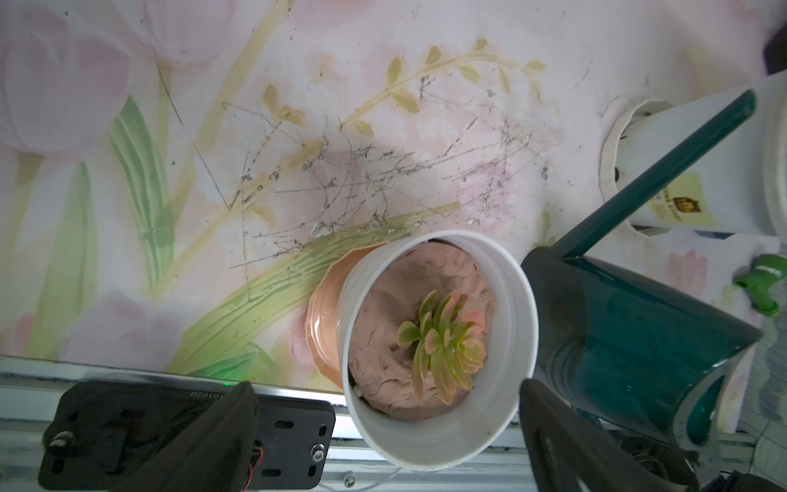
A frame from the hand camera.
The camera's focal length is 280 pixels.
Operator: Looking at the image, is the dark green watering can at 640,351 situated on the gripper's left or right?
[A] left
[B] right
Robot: B
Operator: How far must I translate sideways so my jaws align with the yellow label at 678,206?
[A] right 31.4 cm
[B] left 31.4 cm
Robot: A
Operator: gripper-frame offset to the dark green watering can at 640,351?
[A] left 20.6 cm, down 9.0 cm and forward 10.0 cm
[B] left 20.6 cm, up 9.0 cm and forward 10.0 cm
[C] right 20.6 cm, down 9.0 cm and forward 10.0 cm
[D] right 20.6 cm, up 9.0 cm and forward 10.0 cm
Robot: C
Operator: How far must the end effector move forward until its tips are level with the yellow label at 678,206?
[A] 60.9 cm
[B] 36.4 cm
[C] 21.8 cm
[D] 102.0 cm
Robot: C
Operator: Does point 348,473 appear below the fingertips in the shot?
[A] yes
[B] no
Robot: A
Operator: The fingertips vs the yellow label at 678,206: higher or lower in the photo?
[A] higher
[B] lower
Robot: B
